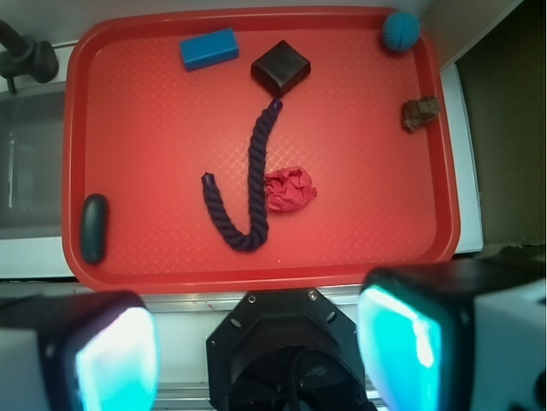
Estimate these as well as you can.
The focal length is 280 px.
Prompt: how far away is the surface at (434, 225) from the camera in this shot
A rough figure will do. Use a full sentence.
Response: Looking through the camera, the surface at (434, 225) is about 305 mm away.

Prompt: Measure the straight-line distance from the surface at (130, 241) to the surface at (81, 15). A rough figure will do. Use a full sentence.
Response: From the surface at (130, 241) to the surface at (81, 15) it is 266 mm.

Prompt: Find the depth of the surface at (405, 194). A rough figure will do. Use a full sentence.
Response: The distance between the lens and the surface at (405, 194) is 309 mm.

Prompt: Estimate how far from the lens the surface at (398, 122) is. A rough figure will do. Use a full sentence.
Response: Looking through the camera, the surface at (398, 122) is about 317 mm away.

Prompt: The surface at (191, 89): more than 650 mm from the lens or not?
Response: no

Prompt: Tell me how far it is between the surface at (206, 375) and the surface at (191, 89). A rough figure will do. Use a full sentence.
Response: The estimated distance from the surface at (191, 89) to the surface at (206, 375) is 314 mm.

